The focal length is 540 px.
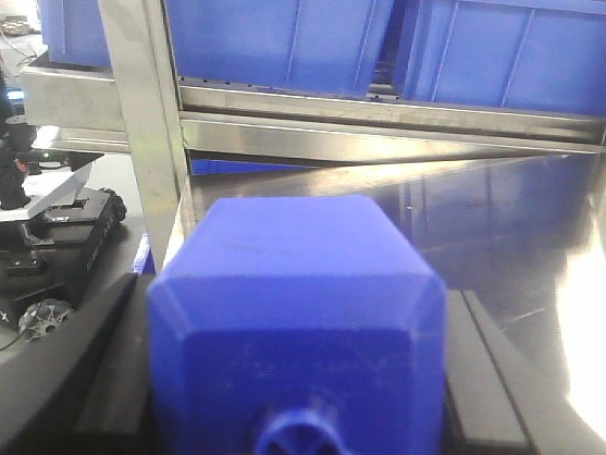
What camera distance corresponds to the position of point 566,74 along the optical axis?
723mm

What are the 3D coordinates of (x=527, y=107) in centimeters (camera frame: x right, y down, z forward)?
(30.7, -16.5, 74.5)

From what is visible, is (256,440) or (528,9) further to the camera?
(528,9)

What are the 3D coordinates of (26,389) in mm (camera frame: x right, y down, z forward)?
(-36, 21, 71)

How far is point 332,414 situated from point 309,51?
2.293ft

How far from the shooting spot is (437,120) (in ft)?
2.345

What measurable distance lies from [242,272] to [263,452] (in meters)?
0.023

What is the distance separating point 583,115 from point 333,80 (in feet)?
1.126

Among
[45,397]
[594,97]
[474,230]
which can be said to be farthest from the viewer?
[594,97]

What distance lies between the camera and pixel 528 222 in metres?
0.570

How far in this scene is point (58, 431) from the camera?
0.227 feet

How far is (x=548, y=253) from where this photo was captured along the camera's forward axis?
0.525m

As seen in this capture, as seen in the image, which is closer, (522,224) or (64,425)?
(64,425)

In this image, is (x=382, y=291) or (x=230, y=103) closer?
(x=382, y=291)

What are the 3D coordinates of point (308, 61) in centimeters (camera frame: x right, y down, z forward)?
(0.8, -22.7, 72.7)

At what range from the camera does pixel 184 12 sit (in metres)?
0.660

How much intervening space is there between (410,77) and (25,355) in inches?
27.77

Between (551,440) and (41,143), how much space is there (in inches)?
28.57

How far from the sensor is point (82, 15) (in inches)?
24.88

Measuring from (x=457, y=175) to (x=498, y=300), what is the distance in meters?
0.235

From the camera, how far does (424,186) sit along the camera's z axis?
2.096ft

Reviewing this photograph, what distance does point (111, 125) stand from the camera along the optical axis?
670 mm

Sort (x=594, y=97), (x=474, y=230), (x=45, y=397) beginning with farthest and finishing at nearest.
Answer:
(x=594, y=97), (x=474, y=230), (x=45, y=397)
